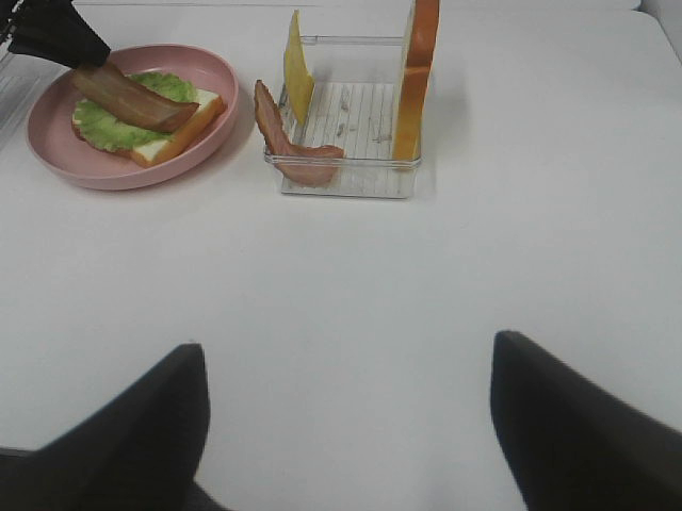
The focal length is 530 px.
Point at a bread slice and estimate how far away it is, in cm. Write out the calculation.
Pixel: (152, 153)
Endpoints: (136, 162), (220, 98)
Apparent size = sqrt((220 - 136)**2 + (162 - 98)**2) = 106 px
Physical size ~ 10.6 cm
Depth = focal length * physical size / apparent size = 530 * 10.6 / 106 = 53.0 cm
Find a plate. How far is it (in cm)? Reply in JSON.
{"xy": [88, 167], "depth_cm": 50.5}
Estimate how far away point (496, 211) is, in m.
0.457
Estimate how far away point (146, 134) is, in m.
0.499
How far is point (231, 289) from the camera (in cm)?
41.8
